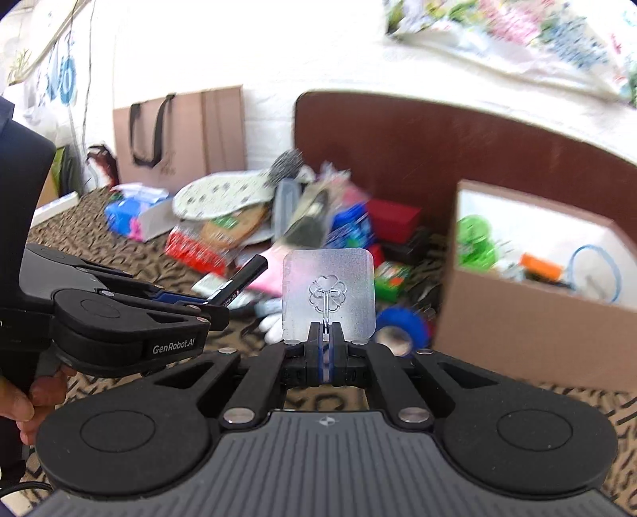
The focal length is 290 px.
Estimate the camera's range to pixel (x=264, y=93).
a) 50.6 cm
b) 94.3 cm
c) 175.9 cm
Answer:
a)
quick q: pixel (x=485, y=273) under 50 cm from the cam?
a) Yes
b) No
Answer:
a)
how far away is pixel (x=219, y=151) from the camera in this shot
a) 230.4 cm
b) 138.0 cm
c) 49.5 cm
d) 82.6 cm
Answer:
c)
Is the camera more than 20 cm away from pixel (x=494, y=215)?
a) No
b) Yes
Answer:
b)
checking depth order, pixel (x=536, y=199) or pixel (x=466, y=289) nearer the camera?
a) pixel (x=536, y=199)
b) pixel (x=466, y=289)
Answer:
b)
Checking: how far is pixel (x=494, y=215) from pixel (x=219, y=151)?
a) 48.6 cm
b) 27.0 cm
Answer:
a)
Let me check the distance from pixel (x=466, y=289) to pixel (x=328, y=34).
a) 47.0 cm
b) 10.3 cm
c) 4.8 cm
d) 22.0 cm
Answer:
a)
